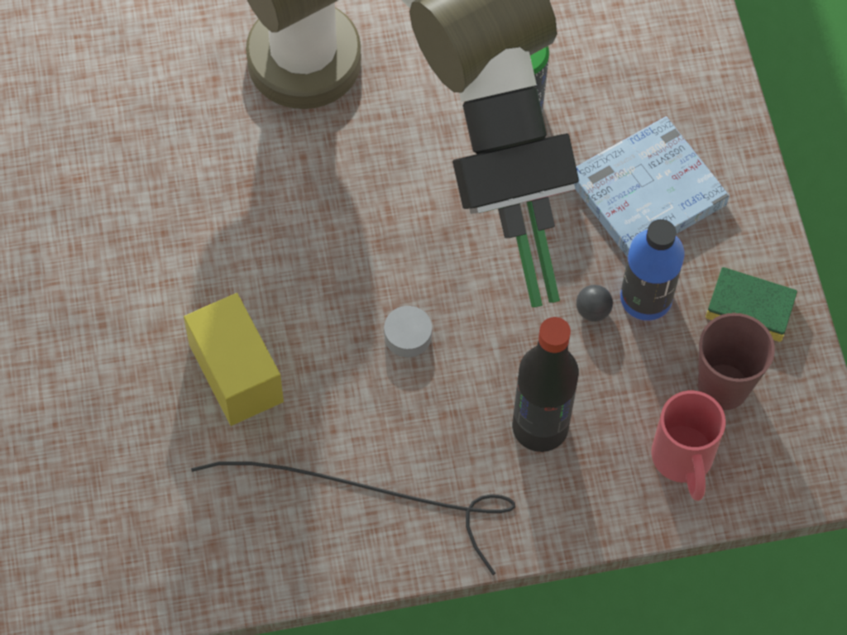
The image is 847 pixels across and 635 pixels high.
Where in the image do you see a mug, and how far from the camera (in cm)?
(688,439), 222.3 cm

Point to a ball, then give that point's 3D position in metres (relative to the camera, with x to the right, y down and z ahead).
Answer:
(594, 303), at (0.181, -0.015, 2.253)

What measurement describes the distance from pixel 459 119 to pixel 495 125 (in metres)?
0.361

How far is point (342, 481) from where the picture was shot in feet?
7.211

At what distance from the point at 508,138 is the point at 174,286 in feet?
1.508

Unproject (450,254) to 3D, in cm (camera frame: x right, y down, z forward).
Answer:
(2.9, -6.9, 232.0)

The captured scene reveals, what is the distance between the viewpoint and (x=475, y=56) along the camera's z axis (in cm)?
201.6

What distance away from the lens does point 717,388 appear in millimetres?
2183

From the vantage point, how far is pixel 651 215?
2.318 meters

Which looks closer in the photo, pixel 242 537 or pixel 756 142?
pixel 242 537

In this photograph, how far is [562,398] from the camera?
82.66 inches

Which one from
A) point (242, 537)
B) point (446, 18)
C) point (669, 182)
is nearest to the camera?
point (446, 18)

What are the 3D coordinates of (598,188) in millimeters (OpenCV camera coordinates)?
(192, -141, 2332)

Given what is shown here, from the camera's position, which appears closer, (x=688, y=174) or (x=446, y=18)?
(x=446, y=18)

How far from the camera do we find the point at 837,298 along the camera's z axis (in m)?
3.082

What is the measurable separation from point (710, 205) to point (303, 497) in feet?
1.808

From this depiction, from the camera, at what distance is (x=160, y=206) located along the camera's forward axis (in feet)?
7.684

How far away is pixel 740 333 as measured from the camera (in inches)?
86.84

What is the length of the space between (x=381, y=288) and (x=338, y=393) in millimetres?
131
